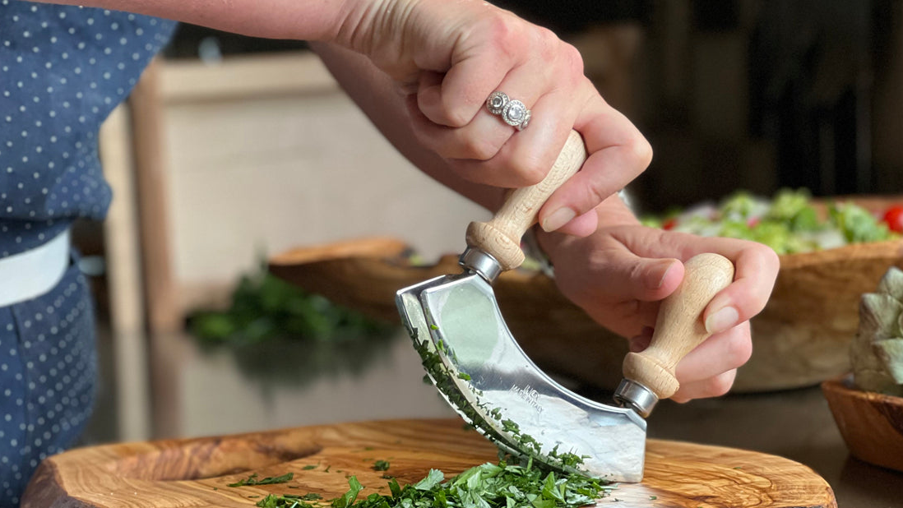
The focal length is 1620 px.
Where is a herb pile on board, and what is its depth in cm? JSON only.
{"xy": [447, 499], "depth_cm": 82.0}
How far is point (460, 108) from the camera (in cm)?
79.6
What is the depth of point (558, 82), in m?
0.813
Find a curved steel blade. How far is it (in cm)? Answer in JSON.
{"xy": [514, 383], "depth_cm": 84.4}
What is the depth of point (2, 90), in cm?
95.0
